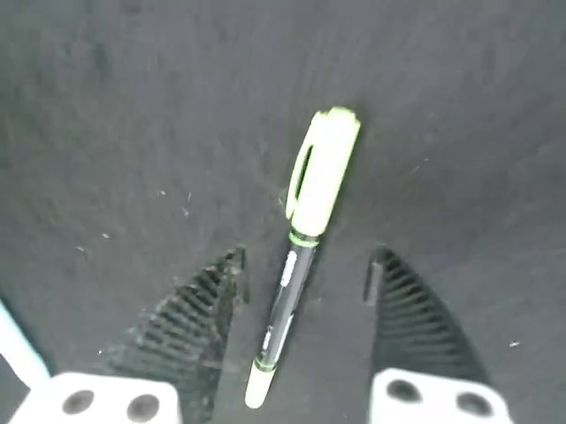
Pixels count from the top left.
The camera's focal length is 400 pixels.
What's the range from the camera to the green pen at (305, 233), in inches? 5.4 inches
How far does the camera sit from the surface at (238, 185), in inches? 5.6 inches
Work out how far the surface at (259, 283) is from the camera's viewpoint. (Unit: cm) 16.1 centimeters
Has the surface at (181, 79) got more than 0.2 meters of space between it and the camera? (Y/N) N
